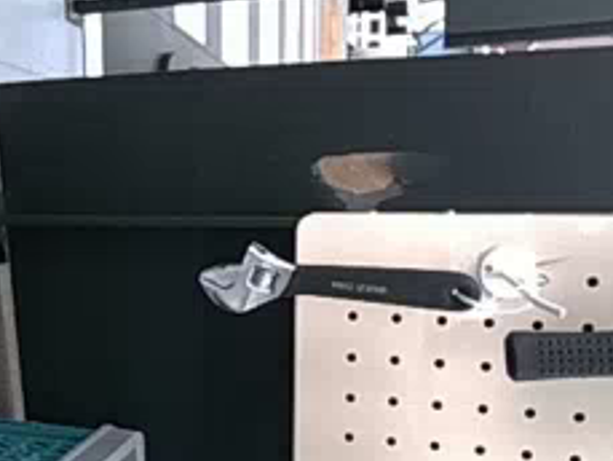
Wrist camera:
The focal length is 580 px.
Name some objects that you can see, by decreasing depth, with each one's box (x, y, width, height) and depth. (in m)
1. white pegboard hook: [455, 247, 112, 72], 0.359 m
2. black textured handle tool: [286, 265, 193, 46], 0.297 m

